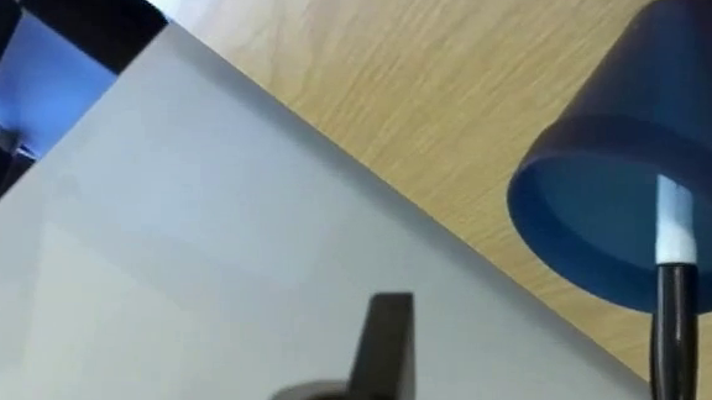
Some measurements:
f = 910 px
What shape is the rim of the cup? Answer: Round
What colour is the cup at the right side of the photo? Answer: Dark blue
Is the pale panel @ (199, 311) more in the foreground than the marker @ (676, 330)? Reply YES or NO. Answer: NO.
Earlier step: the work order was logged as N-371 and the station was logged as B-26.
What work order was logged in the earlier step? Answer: The work order was logged as N-371.
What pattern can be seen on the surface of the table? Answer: The table has a wood-grain pattern of fine streaks.
